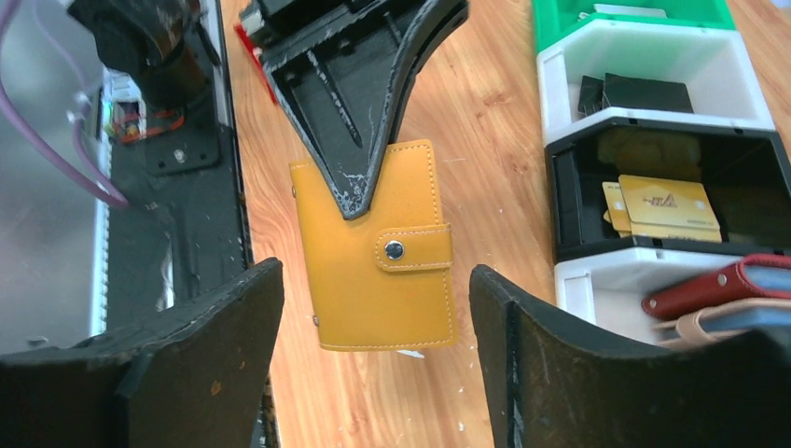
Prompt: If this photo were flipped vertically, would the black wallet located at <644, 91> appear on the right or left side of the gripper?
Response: right

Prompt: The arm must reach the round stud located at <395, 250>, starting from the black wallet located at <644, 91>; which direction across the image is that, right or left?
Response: left

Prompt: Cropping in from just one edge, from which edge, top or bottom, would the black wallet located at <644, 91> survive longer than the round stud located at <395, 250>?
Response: bottom

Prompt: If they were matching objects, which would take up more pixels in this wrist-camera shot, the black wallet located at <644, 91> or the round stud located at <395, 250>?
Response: the round stud

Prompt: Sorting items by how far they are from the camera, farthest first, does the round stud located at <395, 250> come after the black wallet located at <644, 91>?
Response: yes

